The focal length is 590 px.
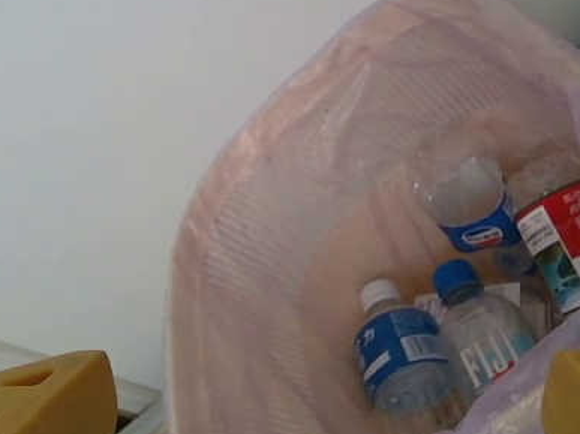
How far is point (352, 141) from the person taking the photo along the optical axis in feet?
1.305

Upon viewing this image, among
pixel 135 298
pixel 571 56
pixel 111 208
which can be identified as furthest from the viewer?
pixel 135 298

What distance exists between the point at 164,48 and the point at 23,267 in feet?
1.113

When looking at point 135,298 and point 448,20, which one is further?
point 135,298

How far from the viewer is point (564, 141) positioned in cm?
36.0

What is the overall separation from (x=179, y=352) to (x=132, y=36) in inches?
13.56

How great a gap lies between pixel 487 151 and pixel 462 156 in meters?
0.019

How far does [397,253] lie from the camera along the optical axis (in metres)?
0.464

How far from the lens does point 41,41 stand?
21.44 inches

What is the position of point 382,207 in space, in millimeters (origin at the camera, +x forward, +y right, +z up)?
(437, 69, 8)

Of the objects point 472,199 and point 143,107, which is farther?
point 143,107

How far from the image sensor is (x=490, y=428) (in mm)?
181

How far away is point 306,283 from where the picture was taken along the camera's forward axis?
43.6cm

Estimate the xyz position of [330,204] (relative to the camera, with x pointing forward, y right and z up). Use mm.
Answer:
(426, 30, 10)

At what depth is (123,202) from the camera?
694 millimetres

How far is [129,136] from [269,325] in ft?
1.076

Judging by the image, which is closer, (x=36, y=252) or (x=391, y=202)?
(x=391, y=202)

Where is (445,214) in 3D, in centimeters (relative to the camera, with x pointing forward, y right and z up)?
(37.9, 10.1, 0.2)

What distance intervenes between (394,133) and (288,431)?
198 millimetres

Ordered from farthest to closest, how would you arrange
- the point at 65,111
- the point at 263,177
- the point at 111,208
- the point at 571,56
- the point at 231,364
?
the point at 111,208, the point at 65,111, the point at 263,177, the point at 231,364, the point at 571,56

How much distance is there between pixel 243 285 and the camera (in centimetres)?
39.8

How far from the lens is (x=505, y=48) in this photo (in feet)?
0.935

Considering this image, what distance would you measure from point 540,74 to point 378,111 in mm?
129
